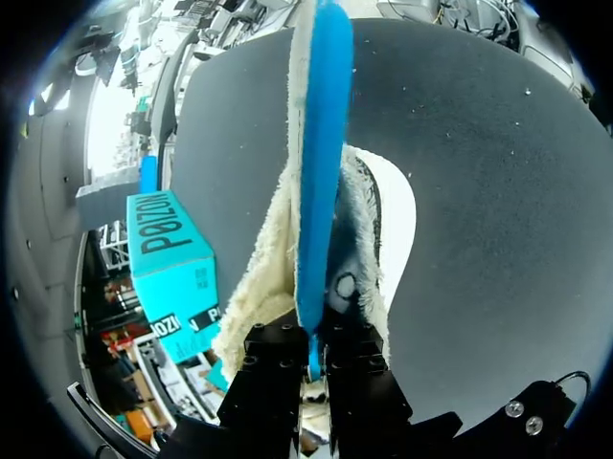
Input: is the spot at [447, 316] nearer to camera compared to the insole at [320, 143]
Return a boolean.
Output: false
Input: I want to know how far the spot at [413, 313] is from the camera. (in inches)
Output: 4.8 in
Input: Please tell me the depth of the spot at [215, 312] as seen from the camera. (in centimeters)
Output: 37.5 cm
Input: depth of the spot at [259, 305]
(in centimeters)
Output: 10.8 cm
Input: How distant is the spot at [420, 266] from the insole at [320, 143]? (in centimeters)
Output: 10.4 cm
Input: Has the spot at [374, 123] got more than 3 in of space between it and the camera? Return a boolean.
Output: true
